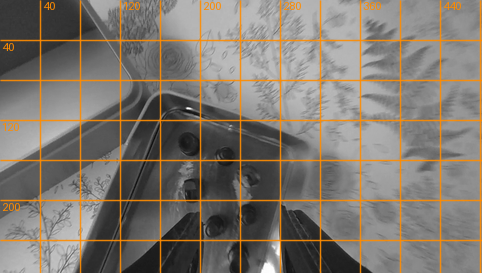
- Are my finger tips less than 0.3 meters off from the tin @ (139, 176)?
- Yes
